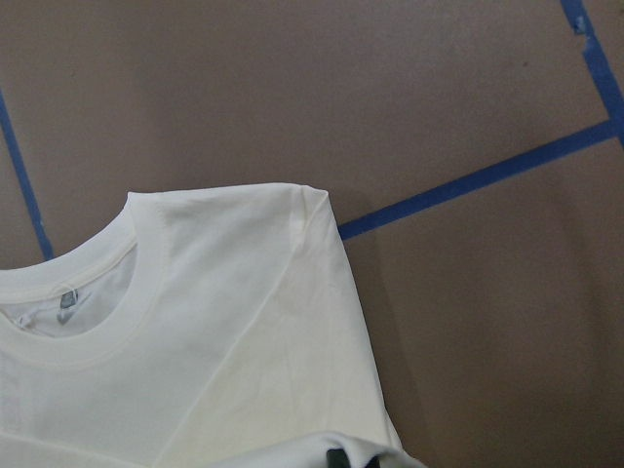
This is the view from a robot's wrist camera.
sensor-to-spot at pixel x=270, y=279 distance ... 0.30 m
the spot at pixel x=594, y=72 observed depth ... 0.25 m
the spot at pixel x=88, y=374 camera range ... 0.34 m
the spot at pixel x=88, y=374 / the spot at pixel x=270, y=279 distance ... 0.17 m
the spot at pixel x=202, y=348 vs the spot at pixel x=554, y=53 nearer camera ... the spot at pixel x=554, y=53
